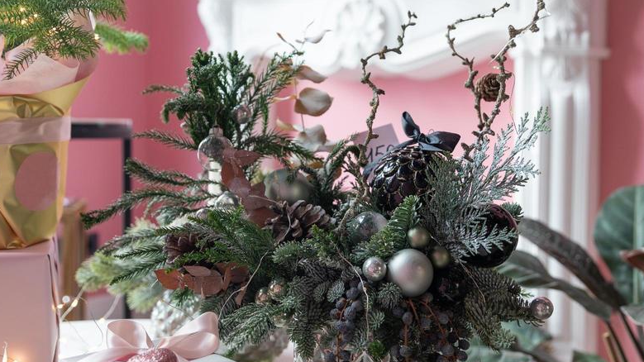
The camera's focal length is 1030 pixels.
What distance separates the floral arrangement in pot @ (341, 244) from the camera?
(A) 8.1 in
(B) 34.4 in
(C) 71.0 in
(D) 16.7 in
B
